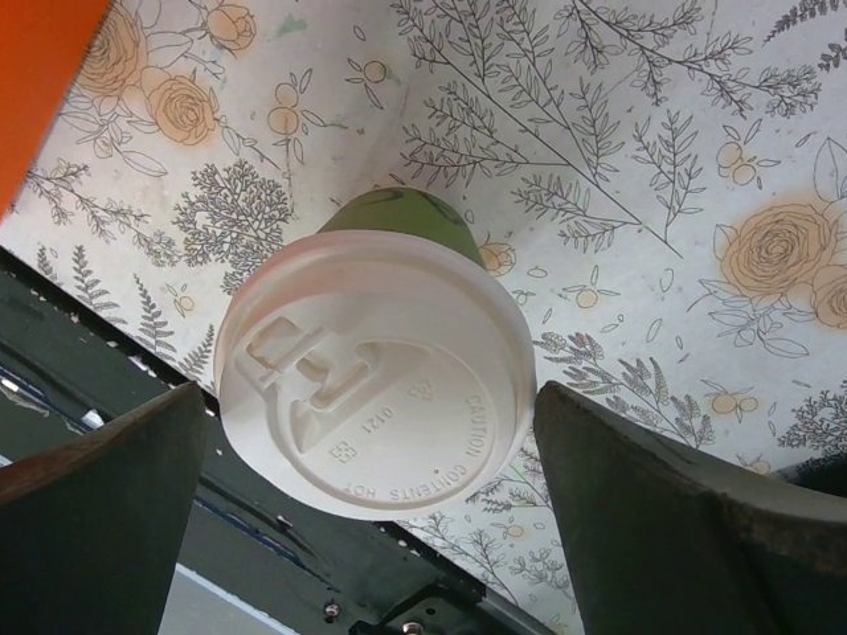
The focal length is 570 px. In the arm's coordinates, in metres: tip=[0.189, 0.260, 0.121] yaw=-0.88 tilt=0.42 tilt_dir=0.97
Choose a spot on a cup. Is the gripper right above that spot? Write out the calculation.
Cup: at (376, 382)
Where the gripper would land: (369, 394)
Offset right in the picture ≈ 0.002 m
Offset up in the picture ≈ 0.004 m
Picture right, in the arm's axes = (cos(yaw), sin(yaw)) = (cos(-0.88), sin(-0.88)) = (0.637, -0.771)
Picture up, in the arm's axes = (-sin(yaw), cos(yaw)) = (0.771, 0.637)
Move = offset right * picture right + offset up * picture up = 0.002 * (0.637, -0.771) + 0.004 * (0.771, 0.637) = (0.004, 0.001) m
New position = tip + move = (0.189, 0.260) + (0.004, 0.001) = (0.193, 0.261) m
Length of the move = sqrt(0.004^2 + 0.001^2) = 0.004 m
Lined up (within 0.02 m)? 0.004 < 0.02, so yes
